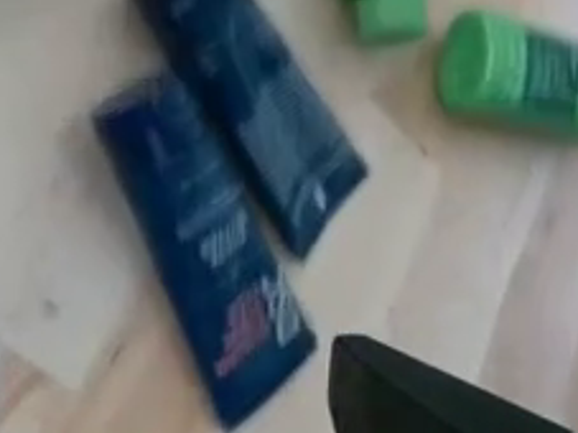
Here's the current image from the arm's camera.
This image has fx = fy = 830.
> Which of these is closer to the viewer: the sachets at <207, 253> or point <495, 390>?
the sachets at <207, 253>
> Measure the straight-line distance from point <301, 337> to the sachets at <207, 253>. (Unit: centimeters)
I get 5.1 cm.
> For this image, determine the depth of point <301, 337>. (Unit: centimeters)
Estimated at 26.7 cm.
